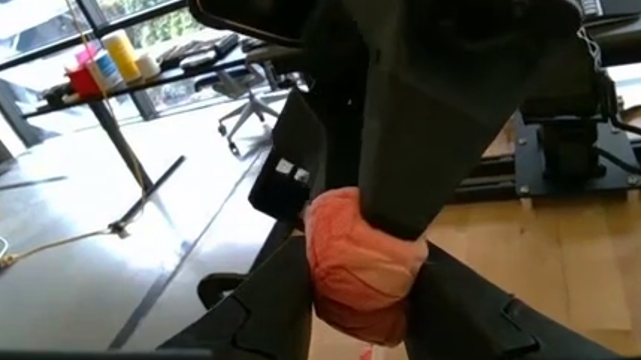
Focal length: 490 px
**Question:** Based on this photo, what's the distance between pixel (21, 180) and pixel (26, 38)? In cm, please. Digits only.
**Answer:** 110.3

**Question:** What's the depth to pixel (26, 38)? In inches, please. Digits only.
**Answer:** 142.5

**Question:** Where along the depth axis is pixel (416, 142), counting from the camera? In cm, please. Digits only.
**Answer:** 9.6

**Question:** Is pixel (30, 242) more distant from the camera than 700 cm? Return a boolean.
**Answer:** False

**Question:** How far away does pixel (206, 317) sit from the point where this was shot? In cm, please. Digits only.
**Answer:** 6.8

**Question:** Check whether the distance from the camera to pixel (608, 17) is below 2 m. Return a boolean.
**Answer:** True

